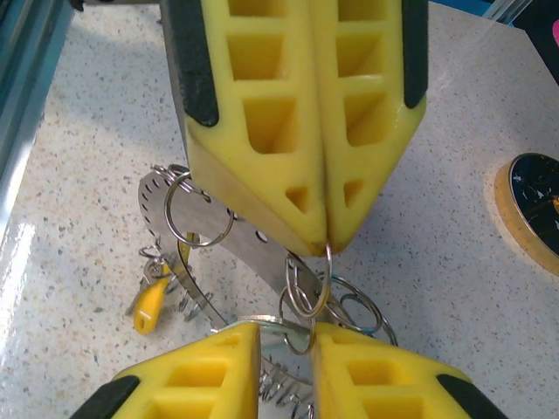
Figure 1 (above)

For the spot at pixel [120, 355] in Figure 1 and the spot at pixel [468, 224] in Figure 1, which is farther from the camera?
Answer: the spot at pixel [468, 224] in Figure 1
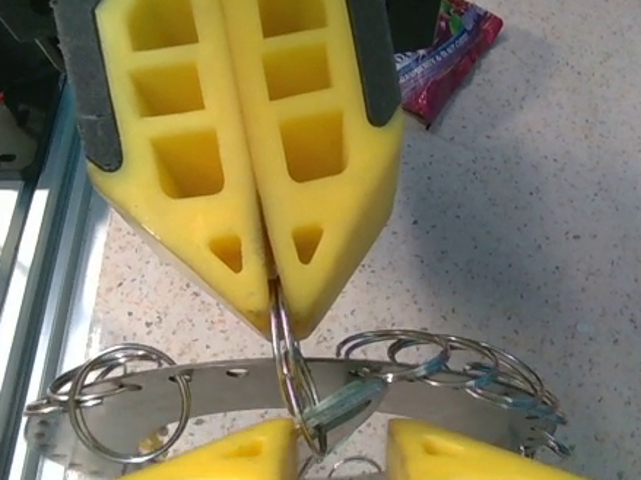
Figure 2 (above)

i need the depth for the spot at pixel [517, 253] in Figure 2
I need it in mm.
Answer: about 356 mm
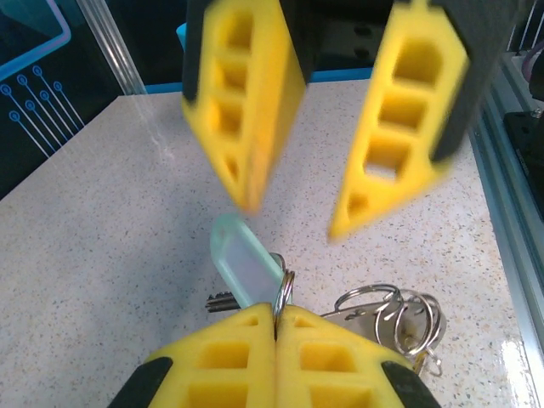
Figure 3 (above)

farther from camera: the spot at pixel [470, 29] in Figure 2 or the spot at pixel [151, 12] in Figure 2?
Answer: the spot at pixel [470, 29] in Figure 2
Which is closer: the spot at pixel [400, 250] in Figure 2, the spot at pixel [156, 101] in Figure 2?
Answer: the spot at pixel [156, 101] in Figure 2
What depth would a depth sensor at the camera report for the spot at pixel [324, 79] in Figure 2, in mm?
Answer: about 97 mm
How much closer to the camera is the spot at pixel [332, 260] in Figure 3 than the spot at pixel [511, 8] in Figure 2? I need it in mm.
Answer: 156 mm
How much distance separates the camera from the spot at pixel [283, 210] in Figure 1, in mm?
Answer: about 68 mm
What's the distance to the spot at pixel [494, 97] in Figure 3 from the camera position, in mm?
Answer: about 485 mm
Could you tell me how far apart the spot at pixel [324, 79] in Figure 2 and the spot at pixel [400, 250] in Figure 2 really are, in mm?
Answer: about 263 mm
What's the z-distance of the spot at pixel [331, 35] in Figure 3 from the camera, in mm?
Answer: about 128 mm
